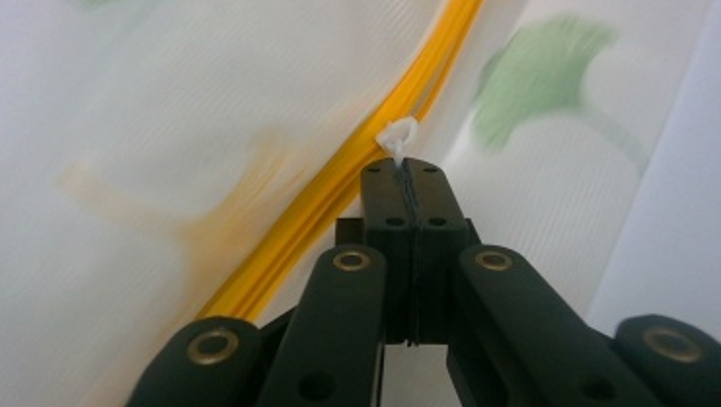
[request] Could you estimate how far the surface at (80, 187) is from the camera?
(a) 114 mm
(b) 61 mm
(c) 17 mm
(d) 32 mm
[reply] a
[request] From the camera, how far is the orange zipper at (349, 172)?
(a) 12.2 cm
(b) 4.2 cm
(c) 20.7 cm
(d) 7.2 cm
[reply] a
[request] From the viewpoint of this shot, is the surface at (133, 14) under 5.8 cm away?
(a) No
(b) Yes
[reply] a
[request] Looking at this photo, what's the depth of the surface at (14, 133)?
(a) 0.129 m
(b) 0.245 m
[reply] a
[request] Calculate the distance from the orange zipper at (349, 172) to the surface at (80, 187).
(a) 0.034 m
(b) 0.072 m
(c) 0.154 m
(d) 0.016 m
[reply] b
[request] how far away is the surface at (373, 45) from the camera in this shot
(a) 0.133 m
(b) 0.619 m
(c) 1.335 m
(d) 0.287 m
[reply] a
